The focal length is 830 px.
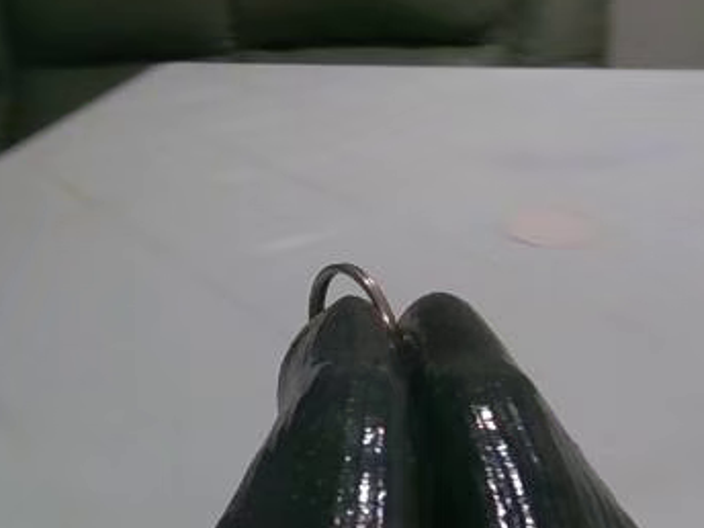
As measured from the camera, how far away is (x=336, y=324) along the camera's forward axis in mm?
88

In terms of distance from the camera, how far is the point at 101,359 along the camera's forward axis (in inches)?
12.81

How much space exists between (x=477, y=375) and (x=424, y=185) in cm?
42.4

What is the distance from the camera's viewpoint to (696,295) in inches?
14.03

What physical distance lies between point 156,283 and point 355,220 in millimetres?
115

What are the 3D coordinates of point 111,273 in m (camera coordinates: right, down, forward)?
(-0.116, 0.005, 0.400)

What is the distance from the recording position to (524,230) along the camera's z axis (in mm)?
427

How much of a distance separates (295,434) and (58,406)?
0.824ft

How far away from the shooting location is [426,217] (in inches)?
17.57

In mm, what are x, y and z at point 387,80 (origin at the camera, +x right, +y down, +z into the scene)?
(37, -190, 882)

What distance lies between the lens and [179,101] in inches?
33.21

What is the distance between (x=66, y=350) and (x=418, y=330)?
0.907 feet

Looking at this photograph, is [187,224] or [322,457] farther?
[187,224]

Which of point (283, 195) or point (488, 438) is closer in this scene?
point (488, 438)

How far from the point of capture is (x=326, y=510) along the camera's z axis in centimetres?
6.2

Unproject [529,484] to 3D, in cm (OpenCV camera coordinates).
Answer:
(1.4, 1.7, 6.5)

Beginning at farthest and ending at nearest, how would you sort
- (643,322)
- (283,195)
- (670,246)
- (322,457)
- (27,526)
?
(283,195) → (670,246) → (643,322) → (27,526) → (322,457)

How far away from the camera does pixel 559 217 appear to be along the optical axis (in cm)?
43.9

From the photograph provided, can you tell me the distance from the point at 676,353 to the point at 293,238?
193 millimetres

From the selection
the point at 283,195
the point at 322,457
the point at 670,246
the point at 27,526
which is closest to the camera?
the point at 322,457

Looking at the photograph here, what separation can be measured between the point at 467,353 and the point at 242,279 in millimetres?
314

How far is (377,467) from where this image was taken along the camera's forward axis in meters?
0.07

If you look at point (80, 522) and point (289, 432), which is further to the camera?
point (80, 522)
